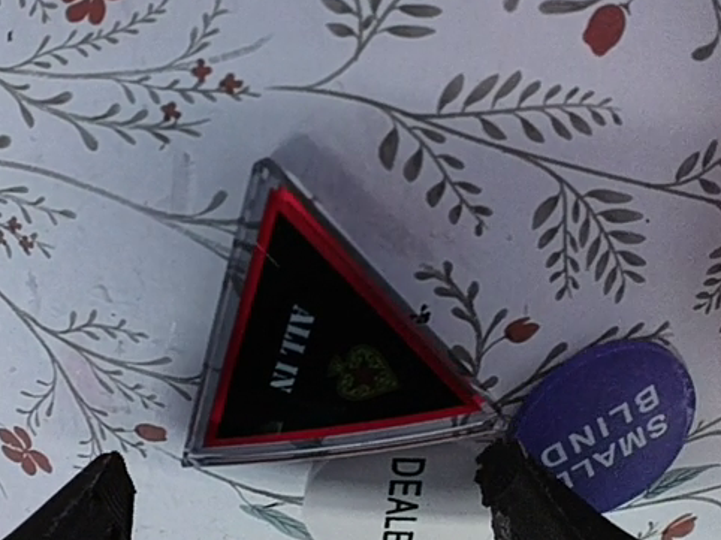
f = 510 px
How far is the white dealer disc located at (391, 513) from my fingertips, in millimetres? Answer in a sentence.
The Euclidean distance from the gripper fingertips to the white dealer disc located at (391, 513) is 27 mm.

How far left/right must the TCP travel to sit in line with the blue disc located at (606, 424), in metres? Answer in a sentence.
Measured left/right from the fingertips, the blue disc located at (606, 424) sits 0.063 m right.

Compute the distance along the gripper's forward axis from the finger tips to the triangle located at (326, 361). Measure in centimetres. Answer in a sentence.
Along the gripper's pointing direction, the triangle located at (326, 361) lies ahead of the fingertips by 1.2 cm.

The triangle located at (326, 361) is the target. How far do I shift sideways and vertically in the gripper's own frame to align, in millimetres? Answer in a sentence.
The sideways and vertical offset from the gripper's axis to the triangle located at (326, 361) is 3 mm right and 22 mm up.

